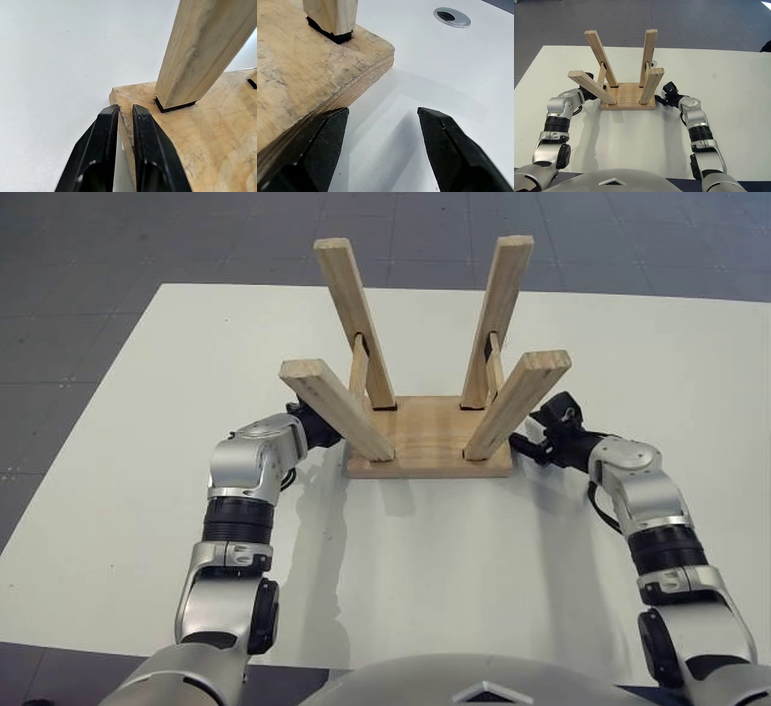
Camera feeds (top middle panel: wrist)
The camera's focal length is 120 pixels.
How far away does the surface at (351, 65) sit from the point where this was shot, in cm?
10
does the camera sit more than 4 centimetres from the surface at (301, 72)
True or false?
True
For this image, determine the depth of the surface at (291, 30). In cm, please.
11
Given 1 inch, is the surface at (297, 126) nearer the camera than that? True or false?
False
